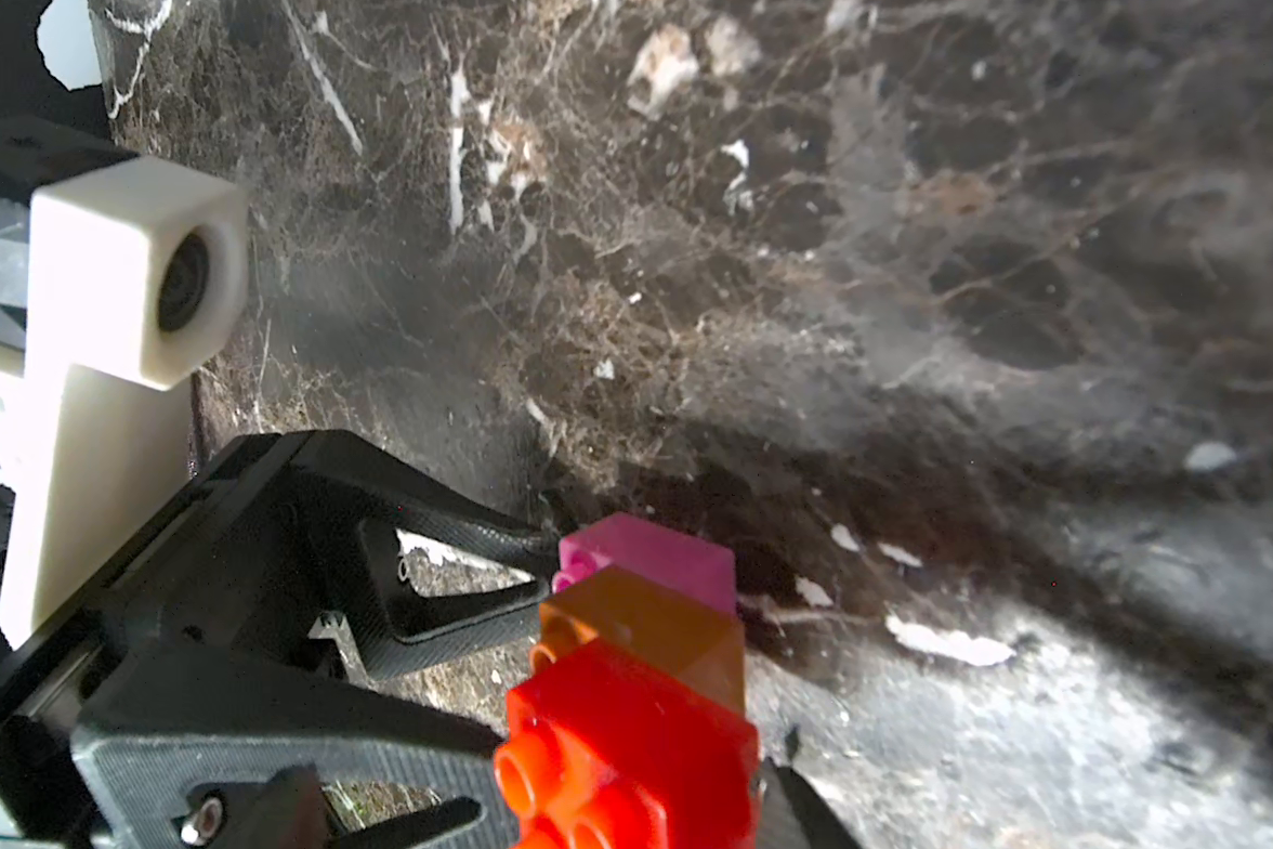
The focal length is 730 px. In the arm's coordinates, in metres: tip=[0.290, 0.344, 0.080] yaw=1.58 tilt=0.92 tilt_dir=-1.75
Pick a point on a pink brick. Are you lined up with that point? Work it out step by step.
Pink brick: pixel (680, 561)
Where the gripper would land, going straight down: (602, 748)
Offset right in the picture: about -0.022 m (as if seen from straight overhead; perspective puts the point's pixel right of the landing spot)
Offset up in the picture: about 0.002 m
Picture right, in the arm's axes = (cos(yaw), sin(yaw)) = (cos(1.58), sin(1.58)) = (-0.009, 1.000)
Picture up, in the arm's axes = (-sin(yaw), cos(yaw)) = (-1.000, -0.009)
Move = offset right * picture right + offset up * picture up = -0.022 * (-0.009, 1.000) + 0.002 * (-1.000, -0.009) = (-0.002, -0.022) m
Goal = tip + move = (0.290, 0.344) + (-0.002, -0.022) = (0.288, 0.322) m
Length of the move = sqrt((-0.002)^2 + (-0.022)^2) = 0.022 m
Lined up (within 0.02 m)? 0.022 >= 0.02, so no
